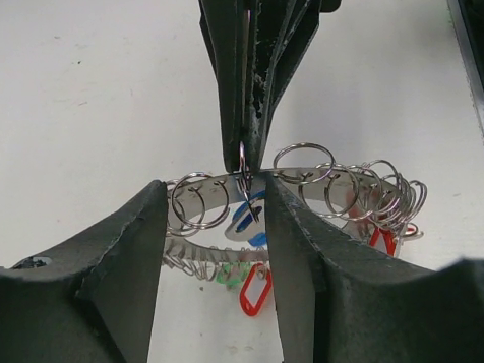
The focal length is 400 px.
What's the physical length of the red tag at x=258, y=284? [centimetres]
3.7 centimeters
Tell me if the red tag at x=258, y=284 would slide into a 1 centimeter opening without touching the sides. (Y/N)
N
